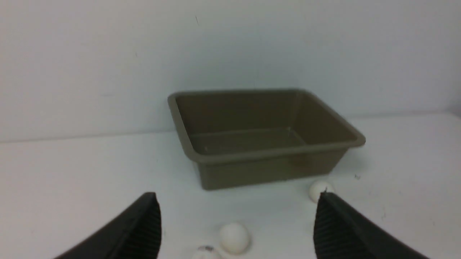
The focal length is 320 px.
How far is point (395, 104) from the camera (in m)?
0.855
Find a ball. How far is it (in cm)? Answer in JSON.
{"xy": [234, 234], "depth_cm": 43.4}
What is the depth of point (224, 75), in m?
0.648
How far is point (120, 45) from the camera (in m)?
0.552
